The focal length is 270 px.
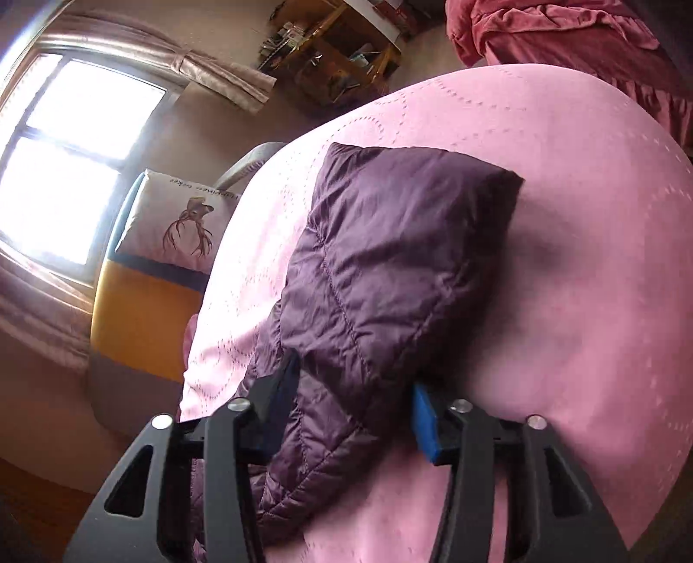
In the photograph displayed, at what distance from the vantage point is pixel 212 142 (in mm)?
1081

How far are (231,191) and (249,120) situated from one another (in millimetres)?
629

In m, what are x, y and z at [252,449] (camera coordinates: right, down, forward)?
(-0.025, 0.043, 0.060)

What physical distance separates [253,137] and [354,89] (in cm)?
62.3

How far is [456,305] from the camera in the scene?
84 millimetres

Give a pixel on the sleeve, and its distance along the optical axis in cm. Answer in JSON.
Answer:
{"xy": [390, 260], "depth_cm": 10.2}

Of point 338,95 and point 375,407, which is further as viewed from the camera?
point 338,95

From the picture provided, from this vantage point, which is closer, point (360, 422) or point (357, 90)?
point (360, 422)

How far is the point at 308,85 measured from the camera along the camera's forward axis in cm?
120.3

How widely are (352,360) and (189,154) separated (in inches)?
55.18

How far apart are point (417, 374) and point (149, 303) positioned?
3.453 ft

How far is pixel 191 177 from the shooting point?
3.441 feet

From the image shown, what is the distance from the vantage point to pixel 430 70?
1021 mm

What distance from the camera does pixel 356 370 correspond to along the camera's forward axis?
95mm

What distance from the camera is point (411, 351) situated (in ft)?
0.286

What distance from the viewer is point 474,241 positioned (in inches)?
3.28

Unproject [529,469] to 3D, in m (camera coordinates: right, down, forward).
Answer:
(0.046, 0.045, 0.044)
